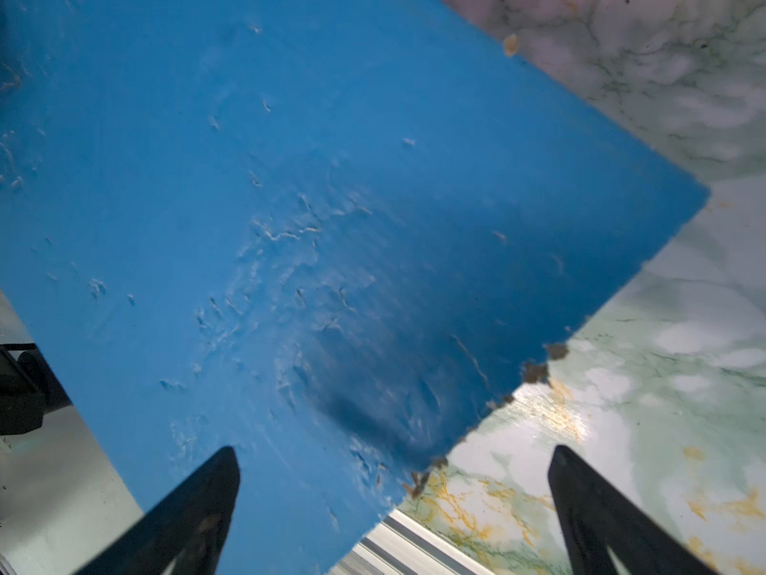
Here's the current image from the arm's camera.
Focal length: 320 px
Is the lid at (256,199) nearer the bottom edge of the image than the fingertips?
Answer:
No.
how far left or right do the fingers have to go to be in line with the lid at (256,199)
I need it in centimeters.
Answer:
Measured sideways from the fingers, the position of the lid at (256,199) is 4.8 cm left.
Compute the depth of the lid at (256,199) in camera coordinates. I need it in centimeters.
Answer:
The lid at (256,199) sits 11.7 cm from the camera.
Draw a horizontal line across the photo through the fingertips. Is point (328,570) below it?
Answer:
Yes.
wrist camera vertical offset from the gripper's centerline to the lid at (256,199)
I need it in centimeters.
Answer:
The up/down move of the end effector in its own frame that lines it up with the lid at (256,199) is 6.1 cm up.
